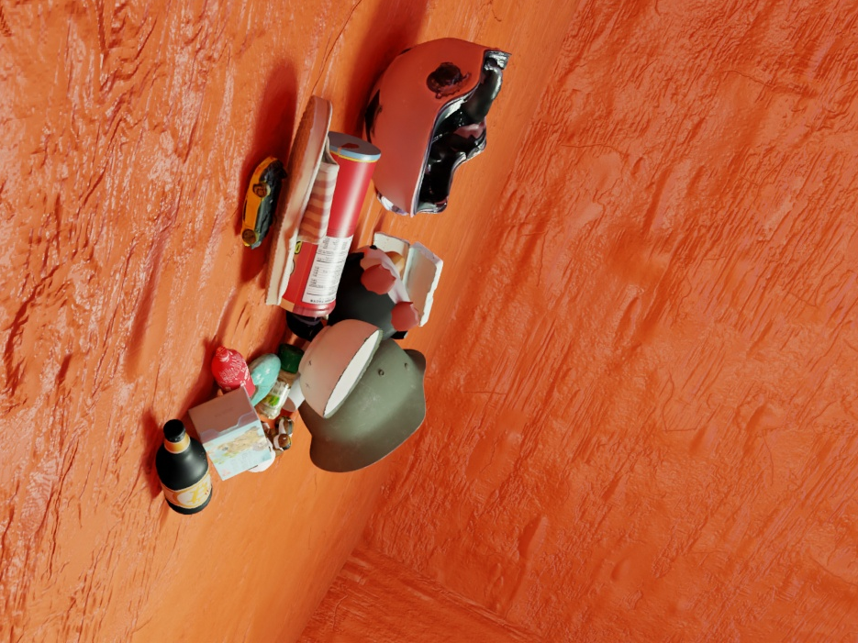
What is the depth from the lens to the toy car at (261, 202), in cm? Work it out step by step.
Opposite edges: (274, 157), (248, 247)
Real span across the line of sight ≈ 9.9 cm
Span in the image = √((274 - 248)² + (247 - 157)²) = 94 px
Focal length ≈ 840 px
Depth = focal length · real span / span in the image = 840 · 9.9 / 94 = 88.5 cm
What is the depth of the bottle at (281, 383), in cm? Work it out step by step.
Opposite edges: (294, 345), (266, 419)
Real span across the line of sight ≈ 11.6 cm
Span in the image = √((294 - 266)² + (419 - 345)²) = 79 px
Depth = focal length · real span / span in the image = 840 · 11.6 / 79 = 123.3 cm
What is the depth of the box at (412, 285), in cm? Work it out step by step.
Opposite edges: (438, 257), (419, 325)
Real span across the line of sight ≈ 12.9 cm
Span in the image = √((438 - 419)² + (325 - 257)²) = 71 px
Depth = focal length · real span / span in the image = 840 · 12.9 / 71 = 152.6 cm
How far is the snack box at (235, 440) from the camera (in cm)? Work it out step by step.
Opposite edges: (215, 397), (248, 470)
Real span across the line of sight ≈ 10.1 cm
Span in the image = √((248 - 215)² + (470 - 397)²) = 80 px
Depth = focal length · real span / span in the image = 840 · 10.1 / 80 = 106.0 cm
